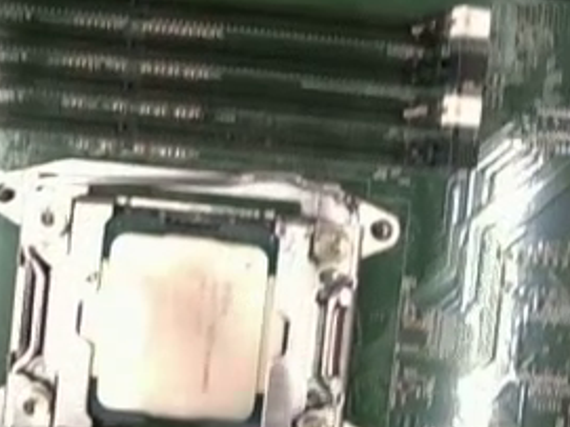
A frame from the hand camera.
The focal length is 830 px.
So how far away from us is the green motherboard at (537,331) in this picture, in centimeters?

The depth is 22 cm.

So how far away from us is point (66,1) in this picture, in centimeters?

The depth is 21 cm.

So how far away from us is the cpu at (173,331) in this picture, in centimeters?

The depth is 20 cm.

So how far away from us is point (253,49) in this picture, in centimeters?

The depth is 21 cm.

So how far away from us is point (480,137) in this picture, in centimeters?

The depth is 22 cm.

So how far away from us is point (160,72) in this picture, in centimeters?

The depth is 21 cm.

